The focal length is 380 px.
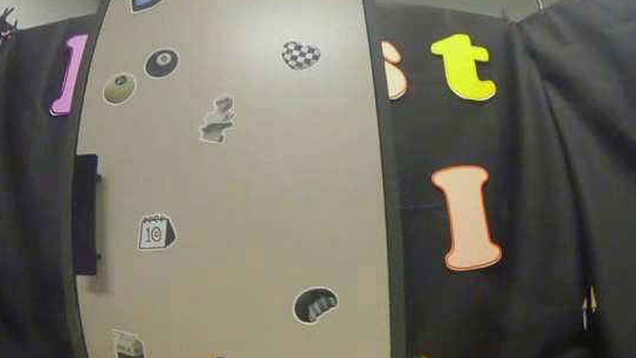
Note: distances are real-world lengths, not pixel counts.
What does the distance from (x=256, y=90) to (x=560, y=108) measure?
871mm

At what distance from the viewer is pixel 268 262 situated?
370mm

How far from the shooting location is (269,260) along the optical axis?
37.0cm

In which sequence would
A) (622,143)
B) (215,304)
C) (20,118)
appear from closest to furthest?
(215,304), (622,143), (20,118)

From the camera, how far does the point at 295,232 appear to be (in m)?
0.376

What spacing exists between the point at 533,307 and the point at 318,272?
77.0 centimetres

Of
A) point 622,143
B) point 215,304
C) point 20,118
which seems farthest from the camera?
point 20,118

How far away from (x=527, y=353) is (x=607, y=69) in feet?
2.906

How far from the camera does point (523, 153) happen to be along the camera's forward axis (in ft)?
3.094

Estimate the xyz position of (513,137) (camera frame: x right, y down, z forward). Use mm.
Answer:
(580, -151, 998)

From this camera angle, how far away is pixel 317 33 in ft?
1.380

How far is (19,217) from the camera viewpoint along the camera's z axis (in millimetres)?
809

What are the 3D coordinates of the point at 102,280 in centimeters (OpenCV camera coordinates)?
(-24.7, 12.5, 36.0)

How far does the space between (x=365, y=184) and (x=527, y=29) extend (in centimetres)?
105.1

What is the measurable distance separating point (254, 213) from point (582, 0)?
1.173 meters

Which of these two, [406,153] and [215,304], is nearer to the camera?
[215,304]

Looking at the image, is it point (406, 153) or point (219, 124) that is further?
point (406, 153)

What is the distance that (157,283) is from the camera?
362 mm

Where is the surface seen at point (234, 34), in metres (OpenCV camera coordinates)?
(-0.102, -0.203, 0.420)

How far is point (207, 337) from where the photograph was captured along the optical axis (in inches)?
13.87

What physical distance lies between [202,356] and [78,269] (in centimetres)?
18.1

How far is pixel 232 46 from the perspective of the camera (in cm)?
41.7

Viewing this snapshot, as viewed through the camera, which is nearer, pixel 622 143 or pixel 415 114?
pixel 622 143
